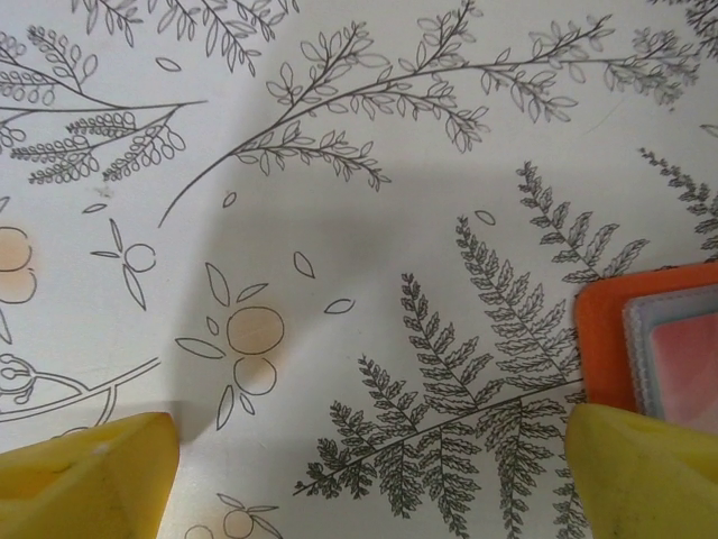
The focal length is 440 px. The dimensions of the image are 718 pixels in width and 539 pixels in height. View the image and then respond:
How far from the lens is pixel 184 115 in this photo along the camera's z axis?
3.87 inches

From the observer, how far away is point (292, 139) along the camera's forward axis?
9.9 centimetres

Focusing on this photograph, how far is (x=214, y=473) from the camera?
0.097 meters

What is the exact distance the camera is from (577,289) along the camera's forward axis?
0.331ft

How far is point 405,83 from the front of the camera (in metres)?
0.100

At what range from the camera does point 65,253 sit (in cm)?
9.7

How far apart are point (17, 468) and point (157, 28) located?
92 millimetres

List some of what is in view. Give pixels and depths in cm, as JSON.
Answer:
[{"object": "holder", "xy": [600, 338], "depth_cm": 9.7}]

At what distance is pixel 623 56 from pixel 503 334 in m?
0.072

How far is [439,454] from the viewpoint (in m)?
0.099

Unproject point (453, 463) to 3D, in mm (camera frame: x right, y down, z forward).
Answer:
(21, 44, 99)

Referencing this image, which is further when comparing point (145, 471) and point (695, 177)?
point (695, 177)

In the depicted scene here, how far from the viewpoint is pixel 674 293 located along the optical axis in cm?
9.6

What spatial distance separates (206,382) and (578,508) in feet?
0.294

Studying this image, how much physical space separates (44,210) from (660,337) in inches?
5.43

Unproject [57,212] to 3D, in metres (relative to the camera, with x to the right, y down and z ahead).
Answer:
(-0.068, -0.013, 0.097)
